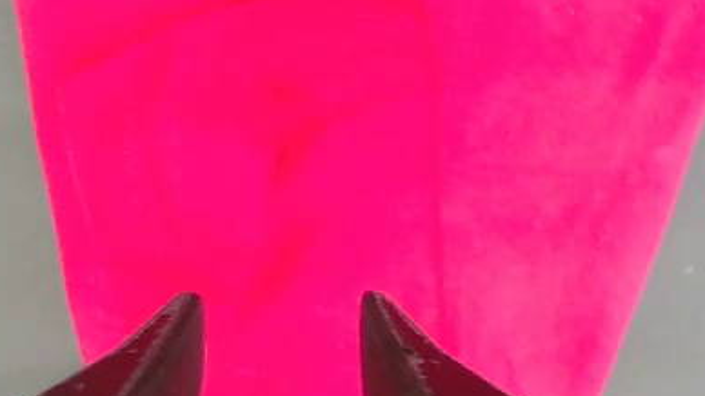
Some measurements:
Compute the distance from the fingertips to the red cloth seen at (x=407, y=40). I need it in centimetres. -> 9.0
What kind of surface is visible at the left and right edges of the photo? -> A plain grey surface
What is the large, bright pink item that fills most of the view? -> A piece of cloth
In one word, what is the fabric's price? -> Unknown
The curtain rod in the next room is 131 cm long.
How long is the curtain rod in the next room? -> The curtain rod in the next room is 131 cm long.
